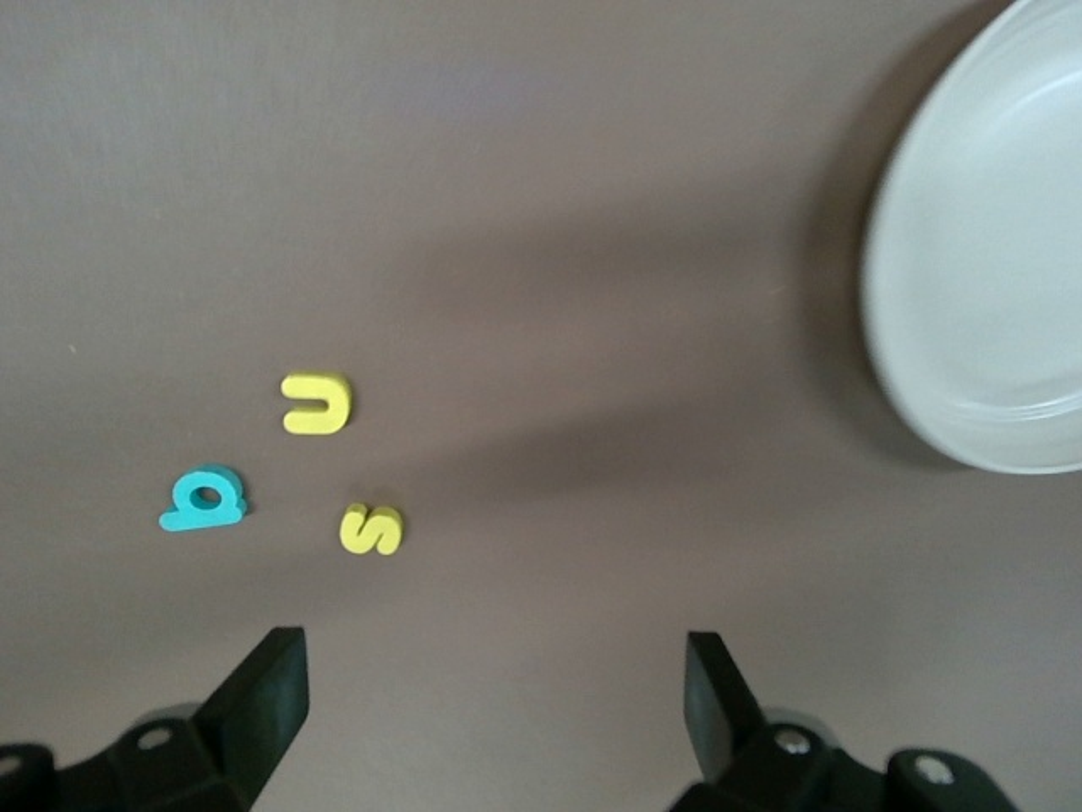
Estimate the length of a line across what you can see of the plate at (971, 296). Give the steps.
Real size ≈ 16.1 cm
Edges: (972, 44), (972, 464)
Apparent size = 464 − 44 = 420 px
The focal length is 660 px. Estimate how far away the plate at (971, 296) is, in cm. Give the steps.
Distance from the camera = focal length × real size / apparent size = 660 × 16.1 / 420 = 25.3 cm
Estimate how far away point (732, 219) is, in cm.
25.1
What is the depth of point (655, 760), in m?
0.347
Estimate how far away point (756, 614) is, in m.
0.320
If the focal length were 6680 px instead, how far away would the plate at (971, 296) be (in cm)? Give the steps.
Distance from the camera = focal length × real size / apparent size = 6680 × 16.1 / 420 = 256.1 cm
